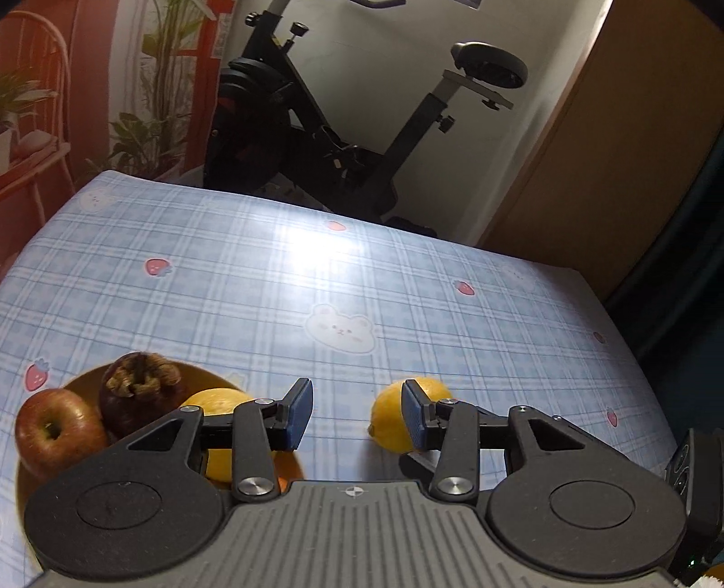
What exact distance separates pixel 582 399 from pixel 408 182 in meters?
0.890

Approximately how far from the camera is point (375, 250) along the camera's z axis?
375 mm

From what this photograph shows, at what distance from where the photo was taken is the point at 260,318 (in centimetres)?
26.3

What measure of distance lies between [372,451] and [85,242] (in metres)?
0.320

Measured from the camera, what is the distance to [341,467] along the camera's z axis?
19.9cm

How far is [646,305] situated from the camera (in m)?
0.473

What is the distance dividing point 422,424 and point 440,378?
0.186 meters

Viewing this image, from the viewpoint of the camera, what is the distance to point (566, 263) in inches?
21.73

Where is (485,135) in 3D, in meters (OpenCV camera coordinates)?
(0.371, -0.510, 0.883)

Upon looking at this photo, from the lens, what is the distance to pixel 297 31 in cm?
67.0

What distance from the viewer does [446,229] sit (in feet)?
3.711

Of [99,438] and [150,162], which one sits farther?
[150,162]

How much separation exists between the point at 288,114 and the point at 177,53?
1.317 ft

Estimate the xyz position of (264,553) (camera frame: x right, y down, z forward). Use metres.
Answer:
(-0.015, 0.039, 0.041)

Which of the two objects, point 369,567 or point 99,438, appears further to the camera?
point 99,438

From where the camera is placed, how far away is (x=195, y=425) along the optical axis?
79mm

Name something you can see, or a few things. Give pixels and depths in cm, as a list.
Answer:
- mangosteen (138,398): 13.3 cm
- tablecloth (316,290): 30.4 cm

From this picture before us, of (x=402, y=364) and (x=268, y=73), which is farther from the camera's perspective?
(x=268, y=73)
